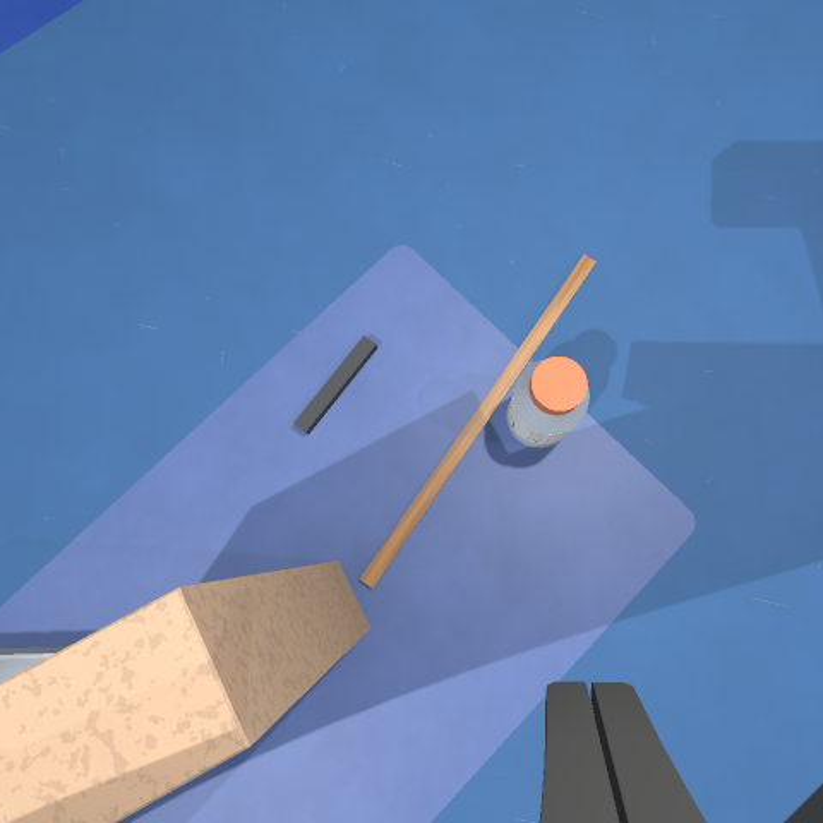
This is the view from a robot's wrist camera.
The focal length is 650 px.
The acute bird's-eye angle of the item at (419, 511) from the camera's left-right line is 55 degrees.
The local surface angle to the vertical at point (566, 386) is 90 degrees.
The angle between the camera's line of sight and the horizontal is 78 degrees.
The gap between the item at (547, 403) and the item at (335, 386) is 10 cm.
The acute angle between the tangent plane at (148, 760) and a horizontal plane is 0 degrees.
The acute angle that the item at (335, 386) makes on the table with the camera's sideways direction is 53 degrees.
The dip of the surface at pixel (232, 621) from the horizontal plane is 90 degrees.
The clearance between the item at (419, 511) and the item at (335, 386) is 8 cm.
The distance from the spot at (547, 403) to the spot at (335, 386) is 16 cm.
